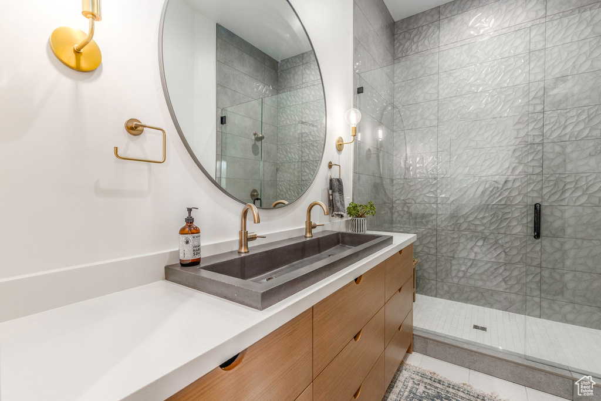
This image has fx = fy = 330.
(1) If you measured the soap bottle pump with a tape, what would you get along its longest side?
Solution: I'd guess 21cm.
(2) Looking at the picture, what's the actual width of the gold towel ring at [137, 131]?
Solution: I'd estimate 18cm.
(3) hey which is further back, the vanity drawer at [345, 316] or the gray folded towel
Solution: The gray folded towel sits farther back.
(4) What width must the gripper clear to close on the soap bottle pump?
Solution: My estimate is 7cm.
(5) What's the span of the gray folded towel along its longest direction?
Solution: 27cm.
(6) In this picture, how far from the camera is the soap bottle pump?
Solution: The camera is 119cm from the soap bottle pump.
